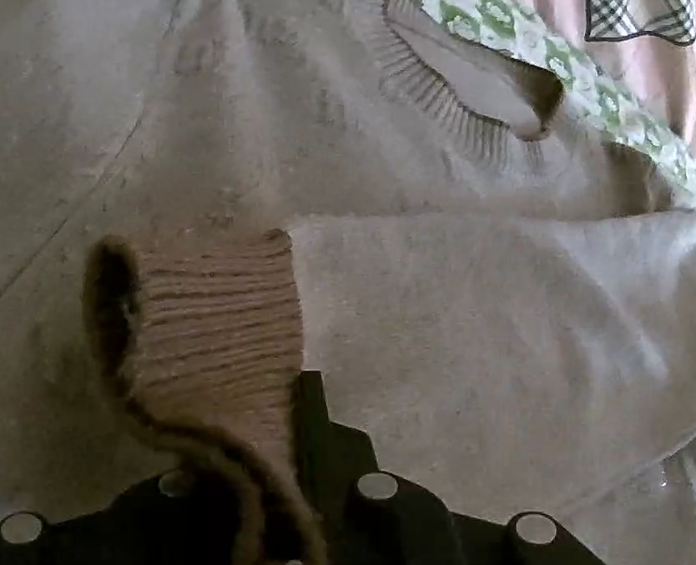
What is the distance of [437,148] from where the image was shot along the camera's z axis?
237mm

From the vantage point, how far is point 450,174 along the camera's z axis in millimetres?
235

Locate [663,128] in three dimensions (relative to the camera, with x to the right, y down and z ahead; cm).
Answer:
(38.0, -17.1, 50.8)

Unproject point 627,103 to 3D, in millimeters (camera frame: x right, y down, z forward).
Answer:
(303, -181, 467)

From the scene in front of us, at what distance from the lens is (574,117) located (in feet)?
1.207

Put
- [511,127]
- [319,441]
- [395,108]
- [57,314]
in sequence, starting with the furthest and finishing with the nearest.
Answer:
[511,127]
[395,108]
[57,314]
[319,441]

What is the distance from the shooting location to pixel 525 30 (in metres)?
0.376

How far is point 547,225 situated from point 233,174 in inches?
6.53

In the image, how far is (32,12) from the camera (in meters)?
0.148

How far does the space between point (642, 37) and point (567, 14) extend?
0.340ft

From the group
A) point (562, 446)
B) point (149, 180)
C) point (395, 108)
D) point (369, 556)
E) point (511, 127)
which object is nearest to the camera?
point (369, 556)

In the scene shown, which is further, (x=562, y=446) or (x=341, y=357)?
(x=562, y=446)

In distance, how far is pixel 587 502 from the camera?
7.76 inches

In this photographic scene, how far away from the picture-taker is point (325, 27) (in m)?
0.229

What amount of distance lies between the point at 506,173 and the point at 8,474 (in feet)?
0.838

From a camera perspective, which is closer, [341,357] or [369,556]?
[369,556]

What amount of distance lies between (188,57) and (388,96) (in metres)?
0.097

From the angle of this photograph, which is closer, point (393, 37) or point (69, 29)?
point (69, 29)

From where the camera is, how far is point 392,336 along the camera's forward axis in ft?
0.572

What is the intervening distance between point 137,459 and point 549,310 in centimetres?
18.1

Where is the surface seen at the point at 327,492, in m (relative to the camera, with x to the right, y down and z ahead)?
(-0.003, 0.036, 0.082)

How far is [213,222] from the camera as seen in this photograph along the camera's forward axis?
157mm

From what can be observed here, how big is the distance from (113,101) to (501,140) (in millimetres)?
203
